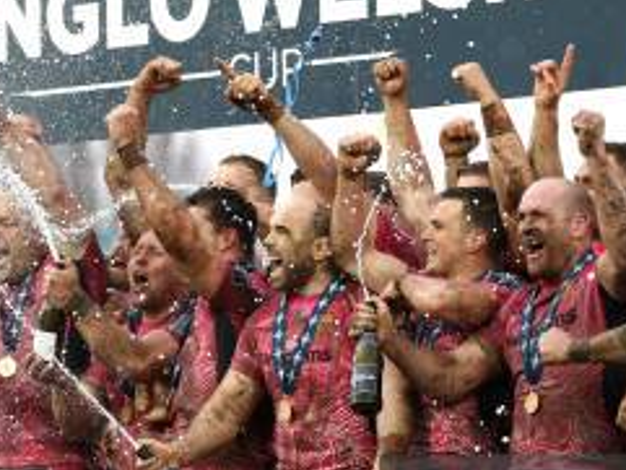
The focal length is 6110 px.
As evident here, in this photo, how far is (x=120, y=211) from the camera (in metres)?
17.6

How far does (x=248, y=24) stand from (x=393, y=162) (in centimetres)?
110

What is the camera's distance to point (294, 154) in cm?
1637

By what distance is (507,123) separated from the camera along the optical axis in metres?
15.8

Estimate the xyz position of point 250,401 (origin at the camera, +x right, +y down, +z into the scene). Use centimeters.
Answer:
(-17, 45, 1654)

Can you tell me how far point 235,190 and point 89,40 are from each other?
0.99 meters

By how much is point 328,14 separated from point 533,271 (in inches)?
75.7

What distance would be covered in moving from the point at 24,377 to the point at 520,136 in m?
2.36

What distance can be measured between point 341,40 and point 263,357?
1114mm

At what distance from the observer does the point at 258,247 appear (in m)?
18.1

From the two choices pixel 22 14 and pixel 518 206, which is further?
pixel 22 14

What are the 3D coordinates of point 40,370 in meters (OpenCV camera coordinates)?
(-0.79, 0.39, 17.75)

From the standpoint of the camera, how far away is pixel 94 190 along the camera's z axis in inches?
706

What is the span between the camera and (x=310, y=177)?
649 inches

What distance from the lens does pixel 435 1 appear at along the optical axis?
659 inches

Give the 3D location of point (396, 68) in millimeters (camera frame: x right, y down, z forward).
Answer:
(223, -446, 16406)

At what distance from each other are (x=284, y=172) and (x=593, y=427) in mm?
2687

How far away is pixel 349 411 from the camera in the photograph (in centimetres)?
1620

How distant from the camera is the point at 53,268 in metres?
17.5
